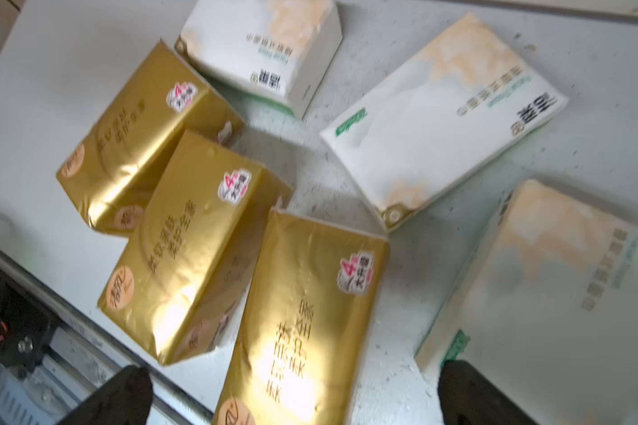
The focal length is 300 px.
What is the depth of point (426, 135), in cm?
21.0
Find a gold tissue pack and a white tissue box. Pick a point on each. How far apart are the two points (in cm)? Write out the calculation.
Gold tissue pack: pixel (279, 416), depth ≈ 18.5 cm
White tissue box: pixel (261, 33), depth ≈ 26.7 cm
Offset across the image ≈ 26.5 cm
Depth offset = 26.7 − 18.5 = 8.2 cm
Distance = √(offset across the image² + depth offset²) = √(26.5² + 8.2²) = 27.7 cm
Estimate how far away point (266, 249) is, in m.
0.208
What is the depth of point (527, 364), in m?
0.170
